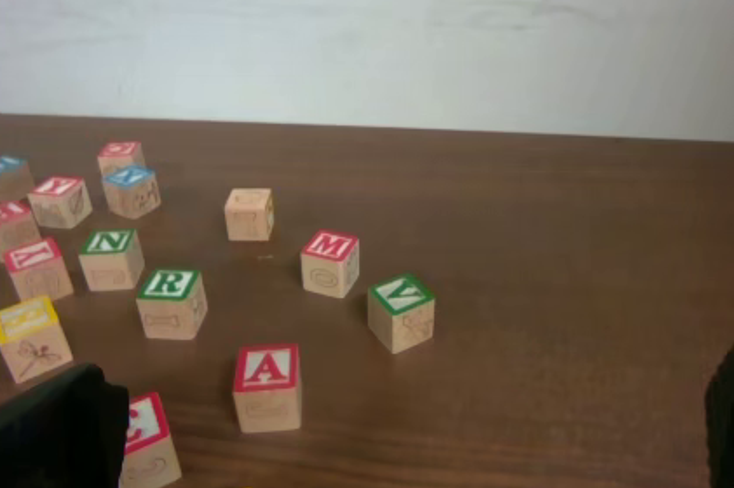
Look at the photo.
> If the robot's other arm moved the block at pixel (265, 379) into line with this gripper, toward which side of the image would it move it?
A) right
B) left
A
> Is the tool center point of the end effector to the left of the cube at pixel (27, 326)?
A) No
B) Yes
A
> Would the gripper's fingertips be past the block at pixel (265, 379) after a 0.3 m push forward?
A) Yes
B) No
A
